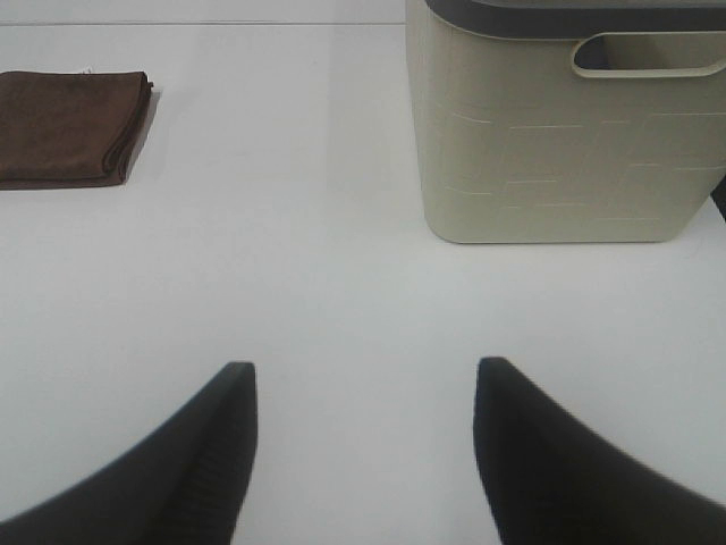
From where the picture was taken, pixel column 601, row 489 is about 7 cm away.
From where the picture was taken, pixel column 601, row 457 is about 8 cm away.
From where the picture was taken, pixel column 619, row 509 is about 7 cm away.
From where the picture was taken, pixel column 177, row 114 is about 58 cm away.
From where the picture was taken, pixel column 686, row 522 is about 6 cm away.
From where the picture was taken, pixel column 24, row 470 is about 35 cm away.
